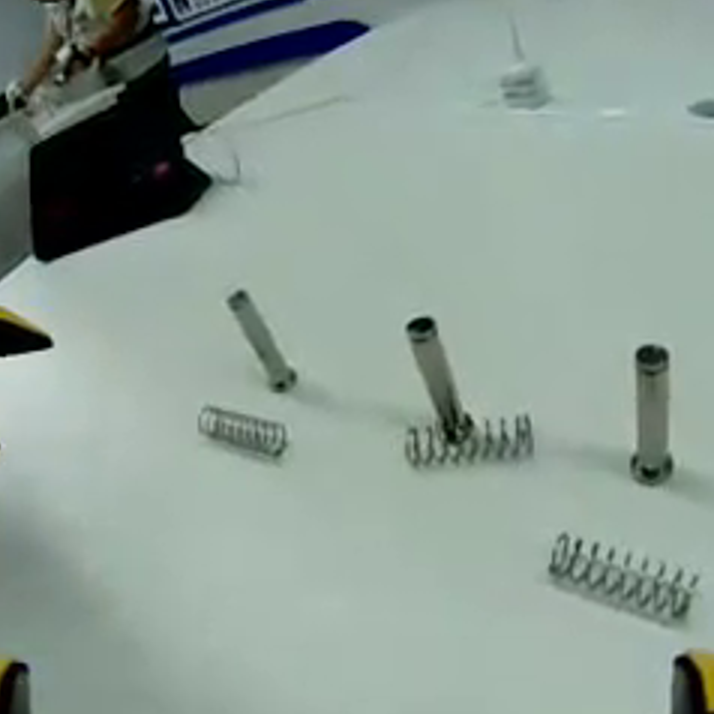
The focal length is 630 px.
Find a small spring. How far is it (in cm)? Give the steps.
Position in the image: (499, 439)
Opposite edges: (405, 449), (531, 436)
Size in the image = sqrt((531 - 405)^2 + (449 - 436)^2) = 127 px
Actual size: about 5.3 cm
Depth = focal length * actual size / size in the image = 630 * 5.3 / 127 = 26.3 cm
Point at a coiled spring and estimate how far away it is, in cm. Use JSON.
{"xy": [652, 589], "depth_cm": 17.9}
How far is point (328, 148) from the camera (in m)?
0.60
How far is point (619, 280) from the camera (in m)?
0.30
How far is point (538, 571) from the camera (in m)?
0.21
